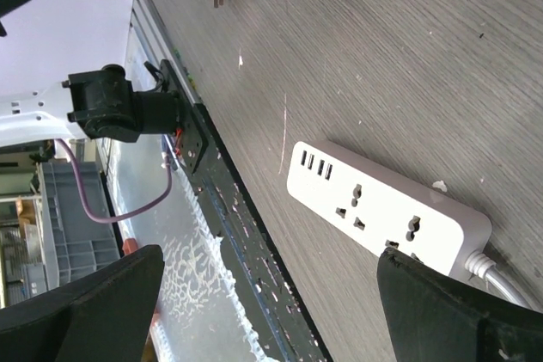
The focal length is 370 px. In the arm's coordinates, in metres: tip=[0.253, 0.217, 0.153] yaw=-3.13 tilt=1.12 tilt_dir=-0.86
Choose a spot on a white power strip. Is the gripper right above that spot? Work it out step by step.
White power strip: pixel (389, 211)
Going straight down, the gripper lands at: (427, 226)
Error right in the image ≈ -0.028 m
Error up in the image ≈ 0.005 m
Image right, in the arm's axes = (cos(yaw), sin(yaw)) = (cos(-3.13), sin(-3.13)) = (-1.000, -0.012)
Image up, in the arm's axes = (-sin(yaw), cos(yaw)) = (0.012, -1.000)
Move = error right · image right + error up · image up = -0.028 · (-1.000, -0.012) + 0.005 · (0.012, -1.000) = (0.028, -0.005) m
Target = tip + move = (0.253, 0.217) + (0.028, -0.005) = (0.281, 0.212) m
Distance to move = √(0.028² + (-0.005)²) = 0.028 m
Lined up (within 0.02 m)? 0.028 ≥ 0.02, so no
